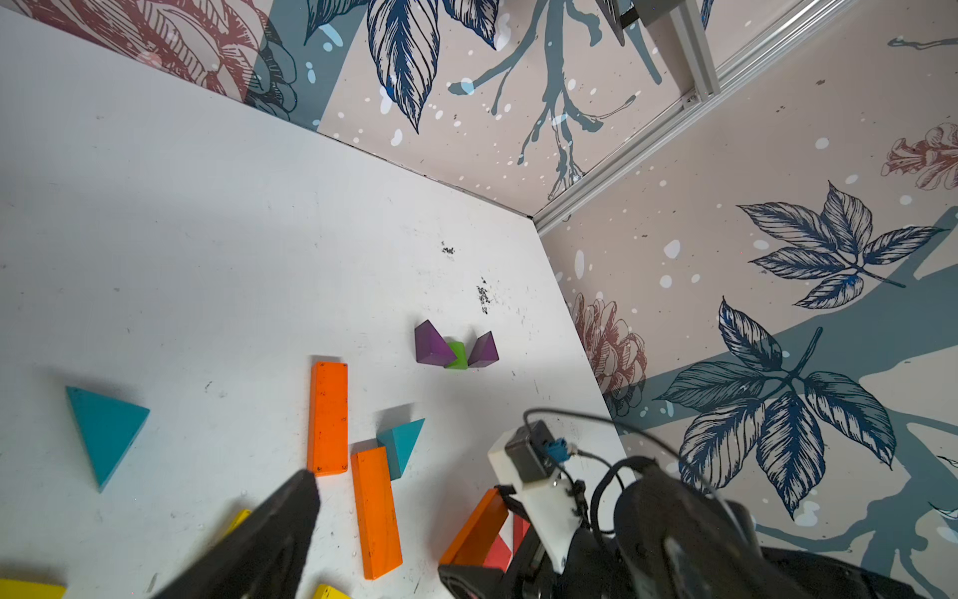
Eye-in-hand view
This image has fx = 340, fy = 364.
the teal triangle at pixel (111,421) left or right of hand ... Left.
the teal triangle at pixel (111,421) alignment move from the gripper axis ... Left by 212 millimeters / down by 62 millimeters.
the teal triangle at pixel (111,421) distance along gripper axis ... 80 millimeters.
